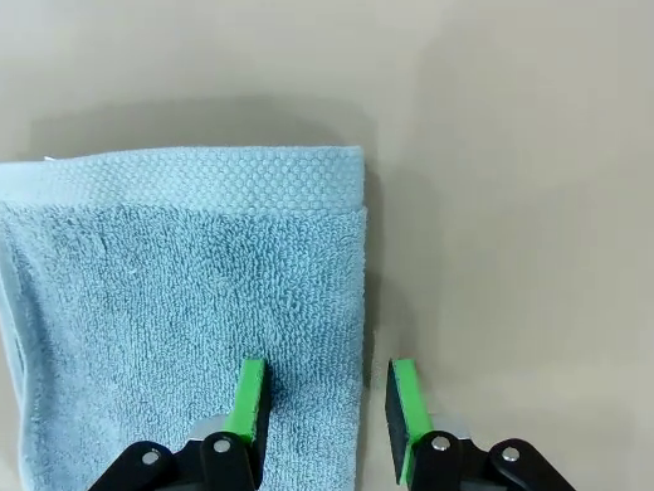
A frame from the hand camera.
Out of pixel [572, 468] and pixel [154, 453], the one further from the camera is pixel [572, 468].
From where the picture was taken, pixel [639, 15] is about 4 inches away.
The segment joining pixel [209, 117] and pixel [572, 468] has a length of 8 inches.
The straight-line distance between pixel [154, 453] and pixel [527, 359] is 5 inches.
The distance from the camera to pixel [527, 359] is 6 inches.
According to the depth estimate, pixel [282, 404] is 6 inches from the camera.
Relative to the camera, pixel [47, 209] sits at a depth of 6 inches.
